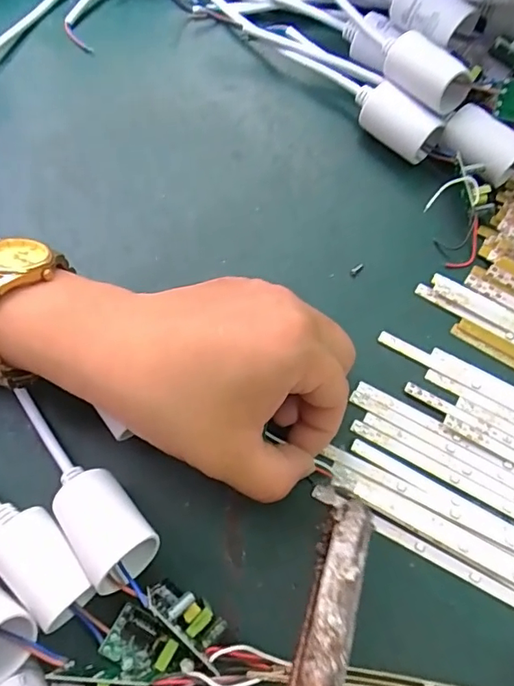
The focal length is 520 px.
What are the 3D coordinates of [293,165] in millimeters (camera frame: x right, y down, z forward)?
(21, -104, 306)

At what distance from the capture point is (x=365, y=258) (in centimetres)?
28.2

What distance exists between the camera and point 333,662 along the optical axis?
0.495 feet

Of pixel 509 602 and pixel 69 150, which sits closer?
pixel 509 602

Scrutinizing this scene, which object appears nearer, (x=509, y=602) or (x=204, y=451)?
(x=204, y=451)

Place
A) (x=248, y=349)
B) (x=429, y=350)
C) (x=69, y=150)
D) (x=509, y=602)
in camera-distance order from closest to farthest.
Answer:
(x=248, y=349), (x=509, y=602), (x=429, y=350), (x=69, y=150)

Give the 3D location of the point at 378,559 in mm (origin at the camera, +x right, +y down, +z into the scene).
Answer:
(52, 93, 223)

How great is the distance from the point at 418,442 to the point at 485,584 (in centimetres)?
6.4

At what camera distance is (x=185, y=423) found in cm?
18.6

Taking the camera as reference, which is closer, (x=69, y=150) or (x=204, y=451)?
(x=204, y=451)

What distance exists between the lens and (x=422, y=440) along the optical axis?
24.3 cm

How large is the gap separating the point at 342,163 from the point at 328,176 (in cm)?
1.3

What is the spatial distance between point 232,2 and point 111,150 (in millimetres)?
133

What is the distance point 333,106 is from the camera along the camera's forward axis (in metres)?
0.32

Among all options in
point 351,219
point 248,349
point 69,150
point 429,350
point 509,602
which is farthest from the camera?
point 69,150

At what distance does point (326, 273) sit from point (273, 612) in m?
0.16

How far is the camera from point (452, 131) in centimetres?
28.2

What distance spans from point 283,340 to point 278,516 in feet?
0.30

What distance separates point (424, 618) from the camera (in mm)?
216

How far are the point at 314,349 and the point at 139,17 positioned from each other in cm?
29.7

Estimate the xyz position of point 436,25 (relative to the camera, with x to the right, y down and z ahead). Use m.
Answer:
(0.098, -0.173, 0.283)

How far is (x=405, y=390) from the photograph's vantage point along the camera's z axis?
0.823ft

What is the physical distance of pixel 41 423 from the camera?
24.8 centimetres
